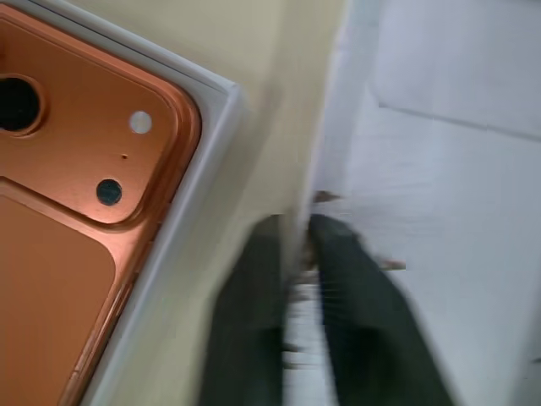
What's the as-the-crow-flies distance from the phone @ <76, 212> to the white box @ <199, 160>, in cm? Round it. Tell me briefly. The phone @ <76, 212> and the white box @ <199, 160> are 4 centimeters apart.
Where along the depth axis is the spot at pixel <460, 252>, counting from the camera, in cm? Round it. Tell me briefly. Along the camera's viewing axis, the spot at pixel <460, 252> is 11 centimeters out.
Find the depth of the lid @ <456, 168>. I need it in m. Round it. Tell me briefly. Measured from the camera, the lid @ <456, 168> is 0.11 meters away.
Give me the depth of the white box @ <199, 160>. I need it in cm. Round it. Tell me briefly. Looking through the camera, the white box @ <199, 160> is about 9 centimeters away.
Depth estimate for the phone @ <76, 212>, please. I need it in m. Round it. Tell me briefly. The distance from the camera to the phone @ <76, 212> is 0.09 meters.
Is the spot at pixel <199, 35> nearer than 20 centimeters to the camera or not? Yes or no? yes
